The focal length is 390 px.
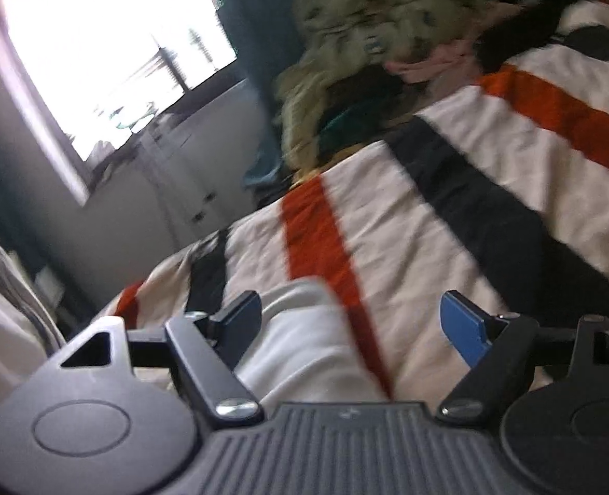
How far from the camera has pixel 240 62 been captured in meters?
1.481

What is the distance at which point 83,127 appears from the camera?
1.743m

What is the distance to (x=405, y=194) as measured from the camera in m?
0.503

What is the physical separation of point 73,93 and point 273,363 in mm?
2026

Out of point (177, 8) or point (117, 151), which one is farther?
point (117, 151)

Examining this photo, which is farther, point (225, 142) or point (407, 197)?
point (225, 142)

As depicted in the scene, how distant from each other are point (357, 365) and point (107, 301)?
2045 millimetres

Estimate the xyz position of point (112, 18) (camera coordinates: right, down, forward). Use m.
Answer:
(-1.017, -1.102, 1.526)

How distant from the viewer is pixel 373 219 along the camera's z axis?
19.87 inches

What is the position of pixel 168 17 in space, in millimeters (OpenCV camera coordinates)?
(-703, -1085, 1563)

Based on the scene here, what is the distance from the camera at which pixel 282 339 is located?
12.40 inches

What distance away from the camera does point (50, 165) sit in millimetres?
1678

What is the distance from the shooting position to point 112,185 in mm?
1755

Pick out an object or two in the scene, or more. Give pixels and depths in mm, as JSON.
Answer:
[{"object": "green-yellow blanket", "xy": [376, 19], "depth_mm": 1209}, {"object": "white trousers", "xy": [304, 346], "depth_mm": 293}, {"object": "striped bedspread", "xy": [579, 175], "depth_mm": 335}]

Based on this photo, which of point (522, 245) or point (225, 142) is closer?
point (522, 245)

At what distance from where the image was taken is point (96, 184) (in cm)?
181.7

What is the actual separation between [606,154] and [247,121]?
1541mm

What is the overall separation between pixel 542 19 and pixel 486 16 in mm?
226
